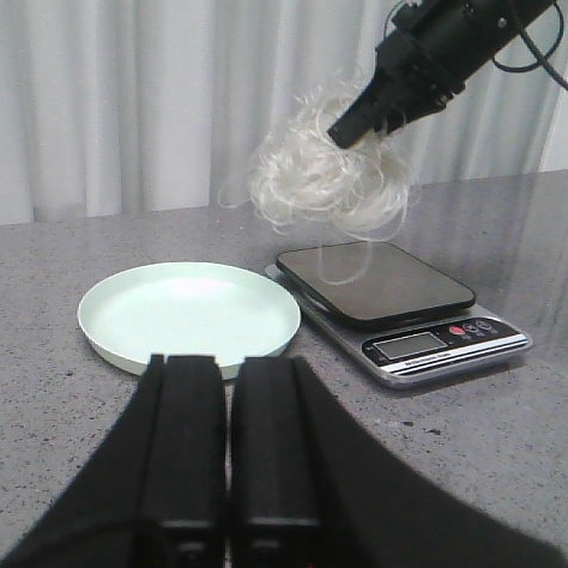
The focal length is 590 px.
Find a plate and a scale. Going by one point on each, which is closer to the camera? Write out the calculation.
Plate: at (174, 308), depth ≈ 52.2 cm
Scale: at (409, 322), depth ≈ 47.0 cm
Comparison: 47.0 < 52.2
Answer: scale
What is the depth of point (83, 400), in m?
0.405
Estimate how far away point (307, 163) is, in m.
0.455
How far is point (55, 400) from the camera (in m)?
0.404
